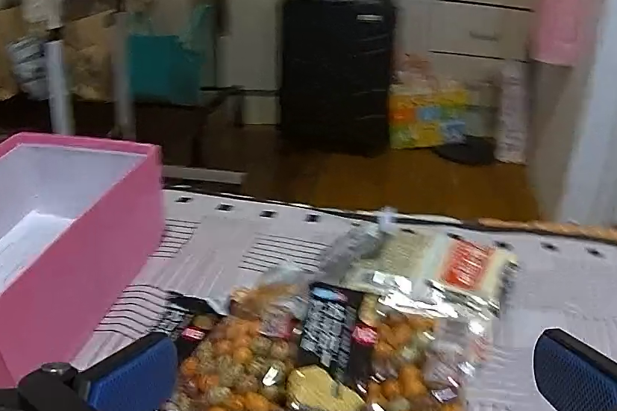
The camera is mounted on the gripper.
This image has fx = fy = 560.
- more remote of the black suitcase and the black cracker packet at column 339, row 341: black suitcase
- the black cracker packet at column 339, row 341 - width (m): 0.05
